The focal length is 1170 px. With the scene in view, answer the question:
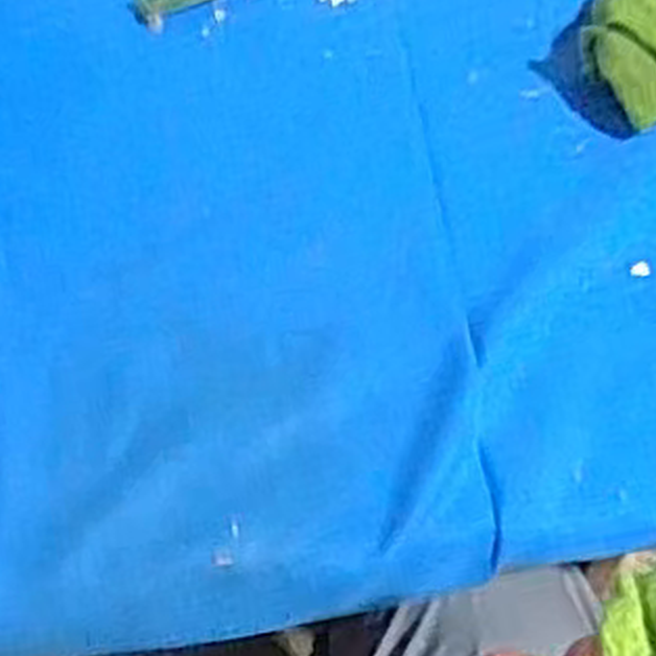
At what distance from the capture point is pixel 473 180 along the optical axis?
0.543m

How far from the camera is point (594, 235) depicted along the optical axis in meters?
0.525

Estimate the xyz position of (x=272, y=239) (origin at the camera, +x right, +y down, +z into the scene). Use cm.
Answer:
(-2.5, -3.8, 52.3)

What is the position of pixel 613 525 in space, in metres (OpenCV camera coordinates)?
(0.104, 0.074, 0.447)

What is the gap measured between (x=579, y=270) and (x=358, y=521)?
0.502 feet

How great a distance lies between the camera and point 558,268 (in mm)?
513

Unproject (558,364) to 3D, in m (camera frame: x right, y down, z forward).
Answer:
(0.090, 0.016, 0.484)

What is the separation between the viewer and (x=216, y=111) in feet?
1.852

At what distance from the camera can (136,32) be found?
590mm

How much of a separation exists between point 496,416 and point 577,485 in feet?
0.131

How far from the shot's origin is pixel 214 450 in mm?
453

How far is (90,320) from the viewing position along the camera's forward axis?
0.489 metres

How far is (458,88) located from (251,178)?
0.360 ft

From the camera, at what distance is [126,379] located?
47.2 centimetres

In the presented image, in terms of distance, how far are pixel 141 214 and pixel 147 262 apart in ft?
0.091

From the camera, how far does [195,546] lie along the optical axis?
429mm

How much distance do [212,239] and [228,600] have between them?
171mm
